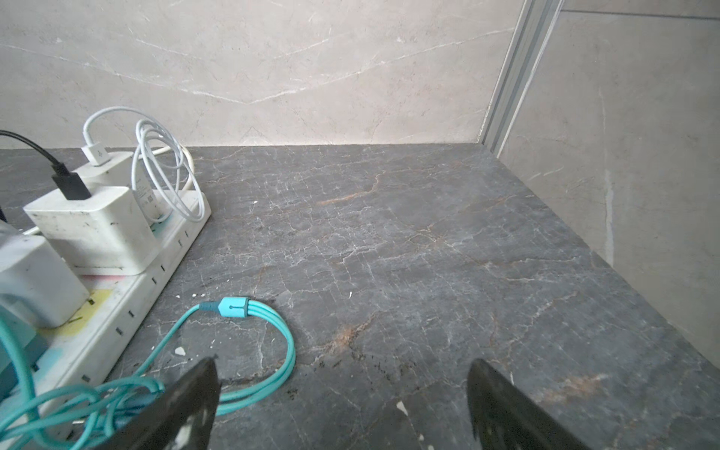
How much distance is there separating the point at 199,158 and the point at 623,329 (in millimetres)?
523

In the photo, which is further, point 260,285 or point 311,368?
point 260,285

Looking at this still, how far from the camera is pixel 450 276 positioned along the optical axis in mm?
235

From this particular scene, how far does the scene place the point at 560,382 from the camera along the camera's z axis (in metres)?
0.17

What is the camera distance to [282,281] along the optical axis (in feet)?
0.75

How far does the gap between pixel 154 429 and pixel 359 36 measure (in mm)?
454

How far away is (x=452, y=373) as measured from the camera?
17.4 centimetres

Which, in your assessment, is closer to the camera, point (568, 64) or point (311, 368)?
point (311, 368)

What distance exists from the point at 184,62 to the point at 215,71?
45 millimetres

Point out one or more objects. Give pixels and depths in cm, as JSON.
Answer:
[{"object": "long white power strip", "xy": [128, 311], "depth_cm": 18.5}]

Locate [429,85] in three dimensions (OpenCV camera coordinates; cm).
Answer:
(14.0, -22.2, 42.7)

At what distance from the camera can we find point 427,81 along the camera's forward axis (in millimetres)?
424

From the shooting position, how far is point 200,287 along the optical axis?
224 mm

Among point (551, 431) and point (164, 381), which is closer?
point (551, 431)

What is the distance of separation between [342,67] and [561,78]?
0.32m

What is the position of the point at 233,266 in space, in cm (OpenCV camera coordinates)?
(-10.9, 3.6, 24.2)

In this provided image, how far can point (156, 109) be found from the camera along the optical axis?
0.42 metres

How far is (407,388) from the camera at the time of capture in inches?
6.58
